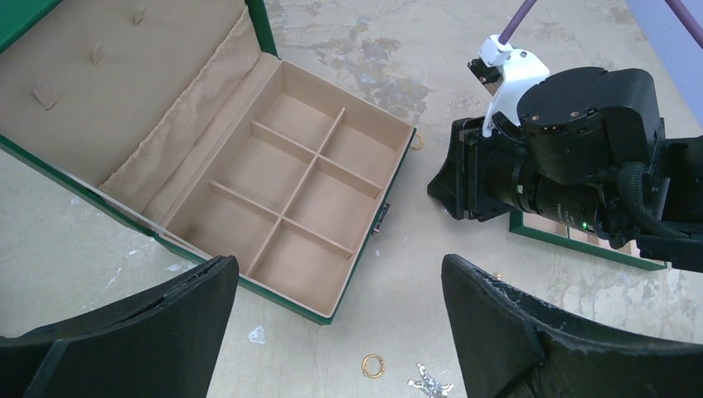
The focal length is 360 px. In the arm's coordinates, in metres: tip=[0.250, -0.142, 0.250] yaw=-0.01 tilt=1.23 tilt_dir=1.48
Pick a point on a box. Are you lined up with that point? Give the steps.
Box: at (228, 153)
Going straight down, the gripper lands at: (302, 306)
Error right in the picture ≈ -0.084 m
Error up in the picture ≈ 0.150 m
Picture right, in the arm's axes = (cos(yaw), sin(yaw)) = (cos(-0.01), sin(-0.01)) = (1.000, -0.010)
Picture up, in the arm's axes = (-sin(yaw), cos(yaw)) = (0.010, 1.000)
Move = error right × picture right + error up × picture up = -0.084 × (1.000, -0.010) + 0.150 × (0.010, 1.000) = (-0.083, 0.151) m
Goal = tip + move = (0.250, -0.142) + (-0.083, 0.151) = (0.167, 0.009) m
Distance to move = √((-0.083)² + 0.151²) = 0.172 m
Lined up (within 0.02 m)? 0.172 ≥ 0.02, so no
